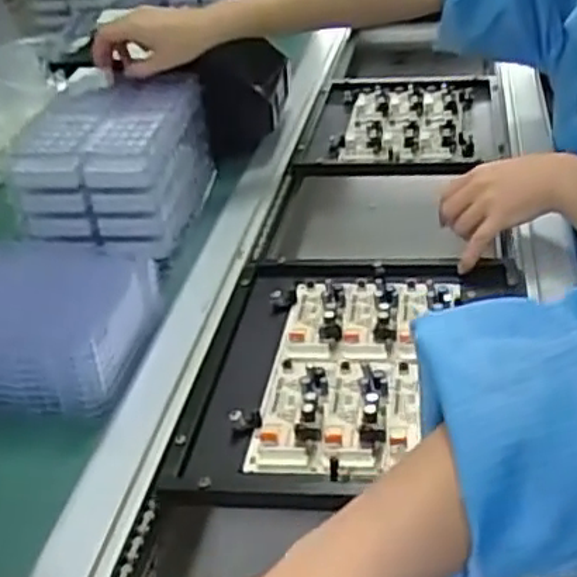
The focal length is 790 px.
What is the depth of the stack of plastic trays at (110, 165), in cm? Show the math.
Edge pixels: (6, 167), (215, 167)
True size ~ 19.9 cm
Apparent size = 215 - 6 = 209 px
Depth = focal length * true size / apparent size = 790 * 19.9 / 209 = 75.2 cm
